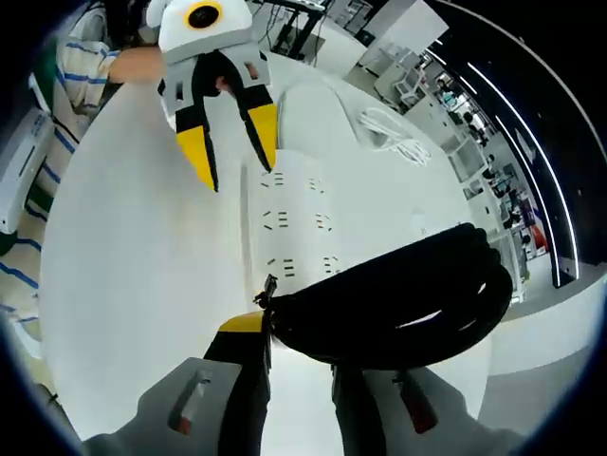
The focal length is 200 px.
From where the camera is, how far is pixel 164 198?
16.0 centimetres

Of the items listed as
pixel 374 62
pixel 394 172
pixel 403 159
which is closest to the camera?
pixel 394 172

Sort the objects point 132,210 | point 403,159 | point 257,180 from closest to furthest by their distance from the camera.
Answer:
point 132,210 → point 257,180 → point 403,159

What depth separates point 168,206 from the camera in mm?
160

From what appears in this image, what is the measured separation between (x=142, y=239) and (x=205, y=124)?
114 millimetres

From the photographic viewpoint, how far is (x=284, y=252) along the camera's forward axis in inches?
7.01

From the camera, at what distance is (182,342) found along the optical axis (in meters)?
0.12

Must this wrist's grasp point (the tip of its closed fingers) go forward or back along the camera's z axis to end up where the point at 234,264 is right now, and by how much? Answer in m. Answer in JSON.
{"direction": "forward", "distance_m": 0.046}

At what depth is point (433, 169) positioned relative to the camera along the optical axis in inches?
21.49

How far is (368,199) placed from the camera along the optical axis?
0.982 feet

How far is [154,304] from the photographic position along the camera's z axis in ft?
0.41

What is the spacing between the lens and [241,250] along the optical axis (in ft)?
0.59

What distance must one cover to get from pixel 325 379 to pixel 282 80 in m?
0.50

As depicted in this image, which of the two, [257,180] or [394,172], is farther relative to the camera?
[394,172]

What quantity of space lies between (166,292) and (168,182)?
4.22 inches

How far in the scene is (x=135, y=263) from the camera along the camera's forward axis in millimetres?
127

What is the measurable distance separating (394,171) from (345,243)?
0.792 feet

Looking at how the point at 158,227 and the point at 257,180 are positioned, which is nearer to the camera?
the point at 158,227

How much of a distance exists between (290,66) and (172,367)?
0.59 metres

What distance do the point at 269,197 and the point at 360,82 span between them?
120.08 inches

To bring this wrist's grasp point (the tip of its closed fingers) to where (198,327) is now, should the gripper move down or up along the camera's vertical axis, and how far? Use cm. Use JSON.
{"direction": "down", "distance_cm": 2.9}

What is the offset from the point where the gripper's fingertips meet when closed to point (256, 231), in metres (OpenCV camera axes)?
(-0.057, -0.051, 0.065)

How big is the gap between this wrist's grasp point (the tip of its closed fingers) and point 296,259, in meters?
0.06

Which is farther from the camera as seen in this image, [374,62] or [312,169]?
[374,62]

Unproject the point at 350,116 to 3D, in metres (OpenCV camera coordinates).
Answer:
(0.104, -0.242, 0.383)

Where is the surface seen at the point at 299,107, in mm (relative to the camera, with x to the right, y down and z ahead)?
(-6, -212, 311)

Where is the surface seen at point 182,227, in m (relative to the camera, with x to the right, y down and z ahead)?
(-0.111, 0.001, 0.161)
